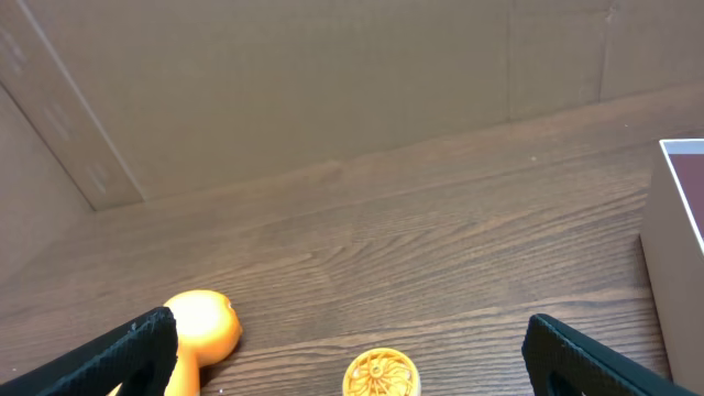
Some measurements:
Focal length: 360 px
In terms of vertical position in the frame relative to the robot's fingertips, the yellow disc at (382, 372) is further down.
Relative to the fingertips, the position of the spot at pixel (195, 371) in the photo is lower.
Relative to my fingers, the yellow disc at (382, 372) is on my right.
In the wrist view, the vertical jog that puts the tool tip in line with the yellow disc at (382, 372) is 0.14 m down.
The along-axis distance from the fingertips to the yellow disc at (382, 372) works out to 0.09 m.
